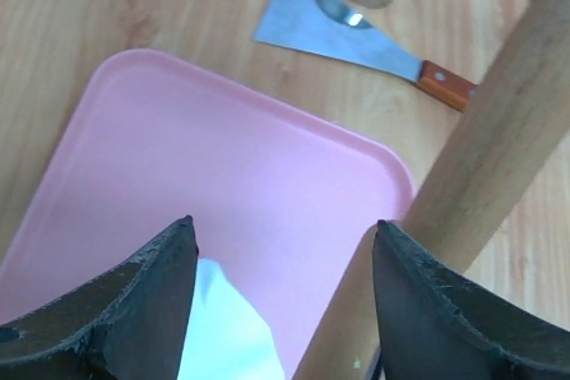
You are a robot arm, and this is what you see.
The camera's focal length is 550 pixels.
Is the pink tray seen at (182,146)'s pixel x-coordinate less than half the image width?
Answer: Yes.
If this photo were flipped horizontally, which side would the pink tray seen at (182,146) be on, right or left?
Answer: Right.
